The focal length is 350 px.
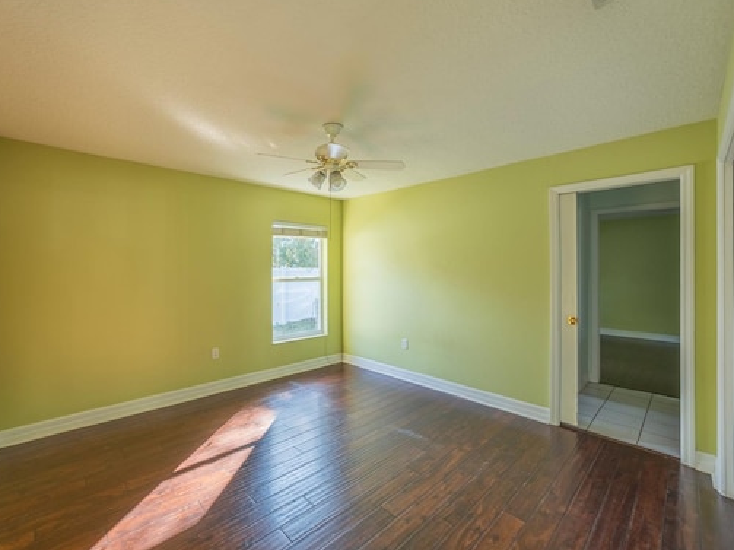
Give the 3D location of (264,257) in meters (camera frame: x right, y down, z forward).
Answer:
(-1.32, -0.23, 4.29)

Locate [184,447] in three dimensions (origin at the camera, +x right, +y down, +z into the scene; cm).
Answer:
(-147, 137, 266)

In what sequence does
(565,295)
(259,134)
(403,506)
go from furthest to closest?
(565,295), (259,134), (403,506)

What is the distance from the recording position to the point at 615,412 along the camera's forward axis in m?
3.60

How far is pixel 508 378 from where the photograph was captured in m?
3.61

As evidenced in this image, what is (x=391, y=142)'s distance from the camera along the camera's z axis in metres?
2.85

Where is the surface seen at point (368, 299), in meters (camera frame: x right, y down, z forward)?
(-0.01, 0.35, 4.93)

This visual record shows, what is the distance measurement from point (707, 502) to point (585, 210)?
284 cm

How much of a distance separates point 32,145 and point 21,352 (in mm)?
1723

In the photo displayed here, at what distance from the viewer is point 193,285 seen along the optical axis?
3.65 meters

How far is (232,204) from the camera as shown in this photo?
3.95m

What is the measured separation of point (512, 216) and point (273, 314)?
3030 mm

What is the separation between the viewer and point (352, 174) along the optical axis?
2.85 meters

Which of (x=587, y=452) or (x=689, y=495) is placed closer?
(x=689, y=495)

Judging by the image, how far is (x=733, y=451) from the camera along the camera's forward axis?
2383 millimetres

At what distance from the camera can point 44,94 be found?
1908 mm

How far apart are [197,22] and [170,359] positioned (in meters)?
3.16

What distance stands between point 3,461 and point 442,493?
3132 millimetres

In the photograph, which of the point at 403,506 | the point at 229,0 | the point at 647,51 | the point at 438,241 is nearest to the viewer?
the point at 229,0

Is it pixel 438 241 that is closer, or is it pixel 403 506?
pixel 403 506

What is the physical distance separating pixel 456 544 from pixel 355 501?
0.60m

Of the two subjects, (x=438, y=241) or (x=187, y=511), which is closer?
(x=187, y=511)

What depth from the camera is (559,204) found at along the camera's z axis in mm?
3306
